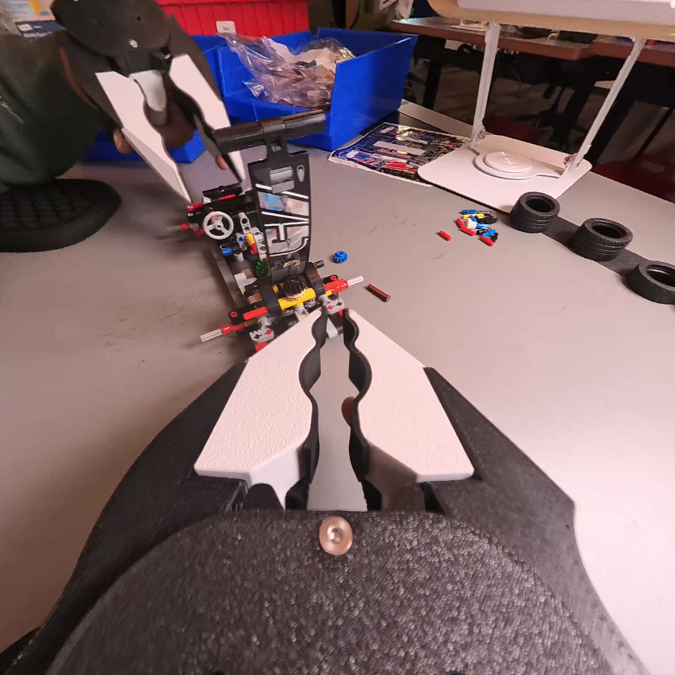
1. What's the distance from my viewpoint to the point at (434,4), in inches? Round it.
Approx. 13 inches.
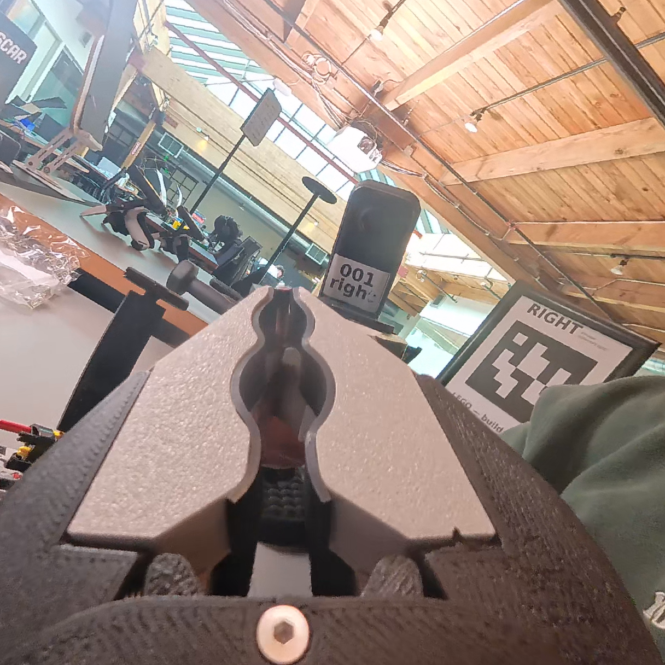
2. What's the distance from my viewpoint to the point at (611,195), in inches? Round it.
Approx. 171 inches.
